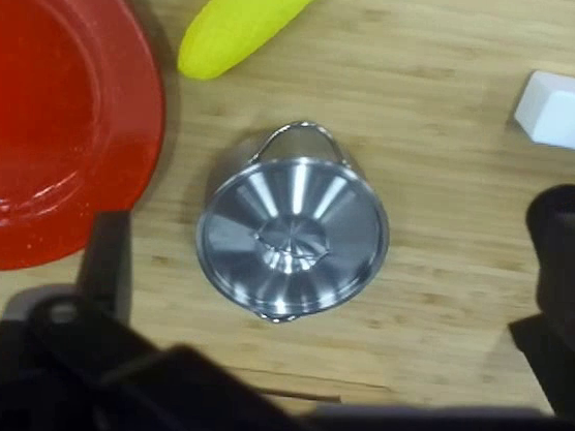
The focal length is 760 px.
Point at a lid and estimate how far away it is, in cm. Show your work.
Location: (293, 238)
Edge pixels: (213, 286), (360, 176)
Size in the image = sqrt((360 - 213)**2 + (286 - 176)**2) = 184 px
Real size ~ 12.2 cm
Depth = focal length * real size / size in the image = 760 * 12.2 / 184 = 50.4 cm
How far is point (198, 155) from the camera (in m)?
0.522
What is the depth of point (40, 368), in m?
0.110
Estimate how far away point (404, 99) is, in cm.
49.8
